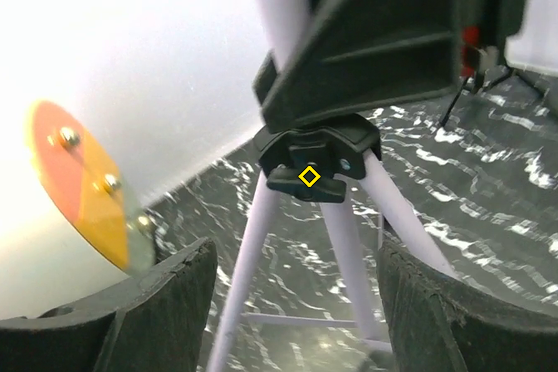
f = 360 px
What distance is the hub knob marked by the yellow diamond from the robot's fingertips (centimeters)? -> 3.2
